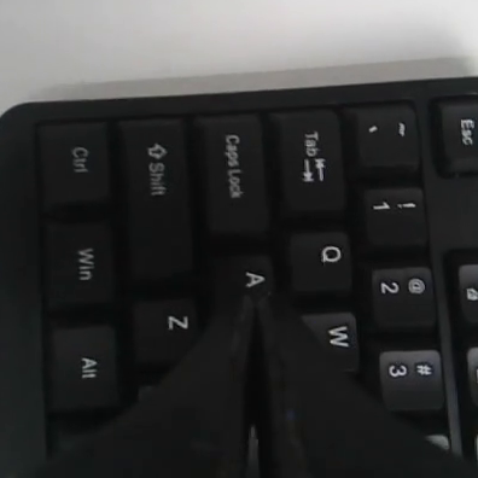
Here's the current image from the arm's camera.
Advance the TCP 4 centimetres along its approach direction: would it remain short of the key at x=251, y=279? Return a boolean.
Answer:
false
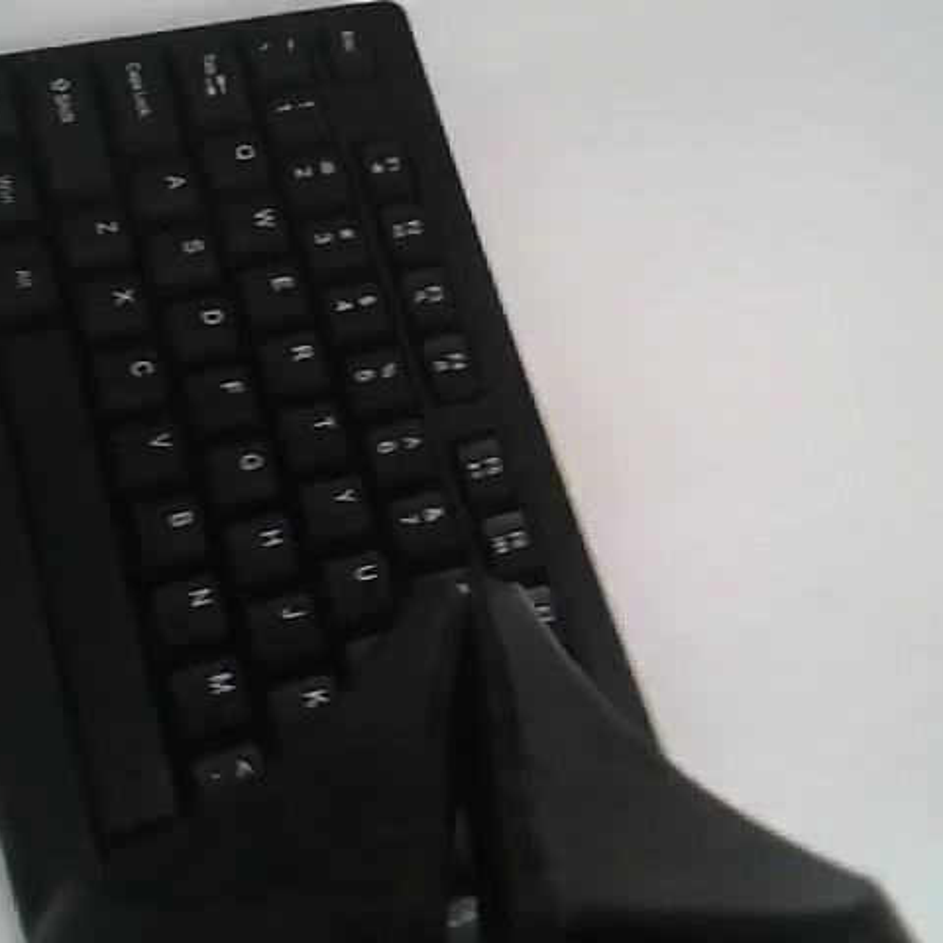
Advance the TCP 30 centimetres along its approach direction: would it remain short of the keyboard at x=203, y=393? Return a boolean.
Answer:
false
